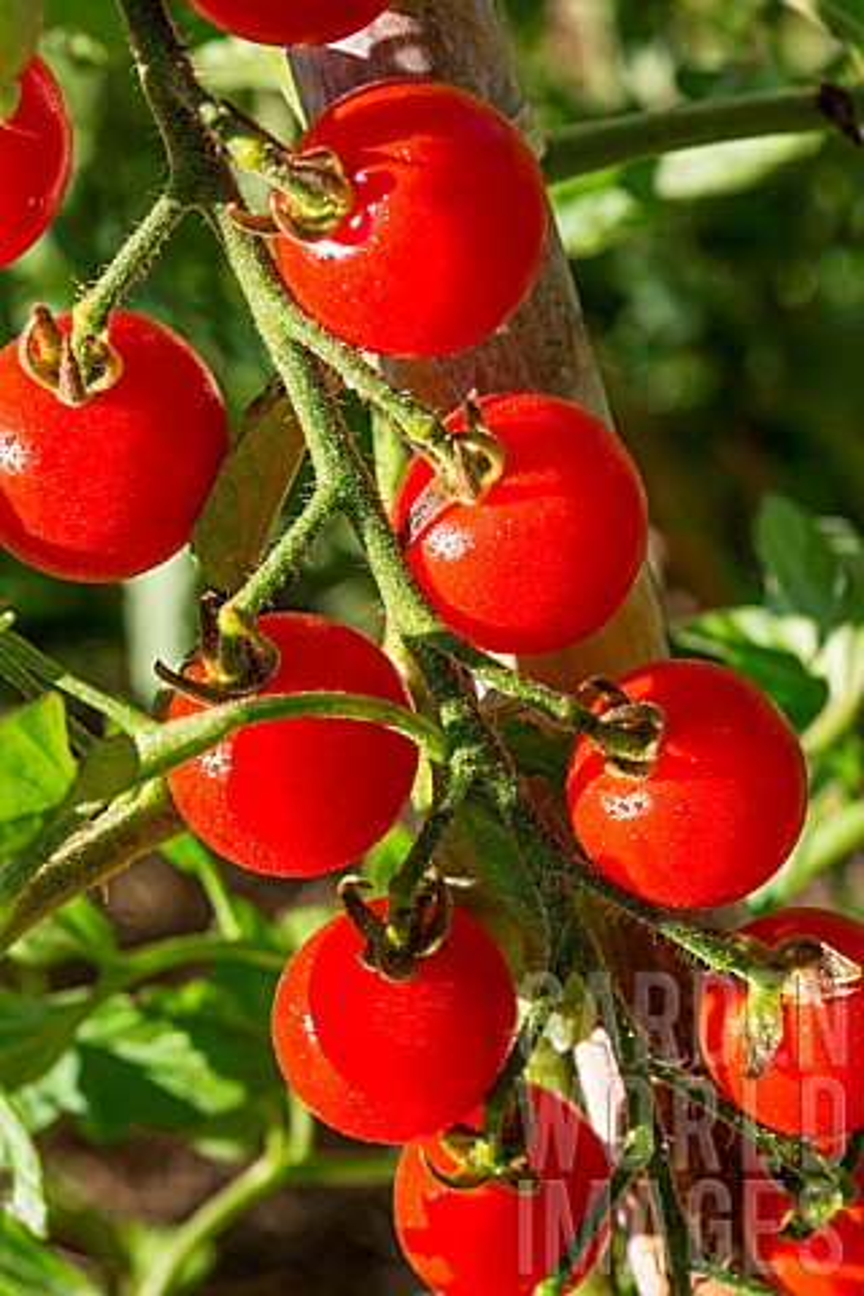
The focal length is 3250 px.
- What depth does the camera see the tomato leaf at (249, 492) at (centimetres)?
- I'd say 37.4 centimetres.
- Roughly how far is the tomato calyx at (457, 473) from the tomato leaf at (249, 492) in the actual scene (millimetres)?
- They're about 36 millimetres apart.
